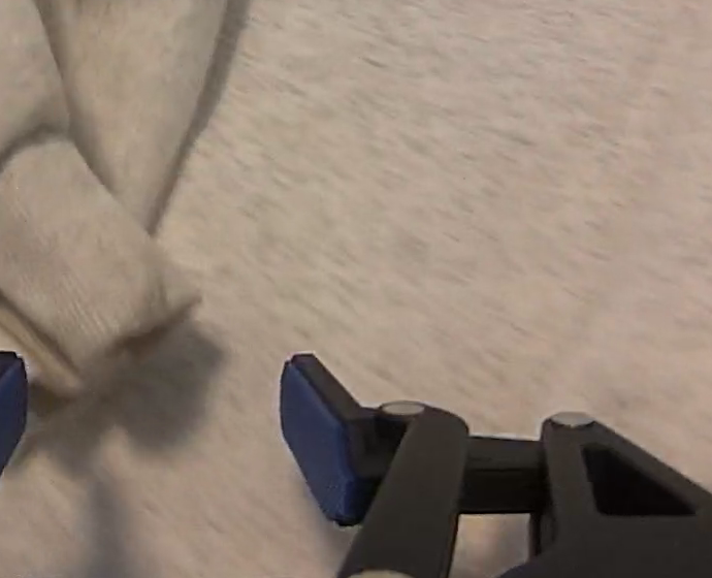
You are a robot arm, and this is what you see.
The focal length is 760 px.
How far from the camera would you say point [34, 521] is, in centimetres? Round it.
19 cm.
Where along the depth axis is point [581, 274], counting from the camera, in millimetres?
210 mm.
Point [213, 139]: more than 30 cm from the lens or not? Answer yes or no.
No.
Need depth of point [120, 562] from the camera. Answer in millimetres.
191 mm.
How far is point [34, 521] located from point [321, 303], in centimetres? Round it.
10 cm.
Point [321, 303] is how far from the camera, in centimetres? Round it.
21 cm.
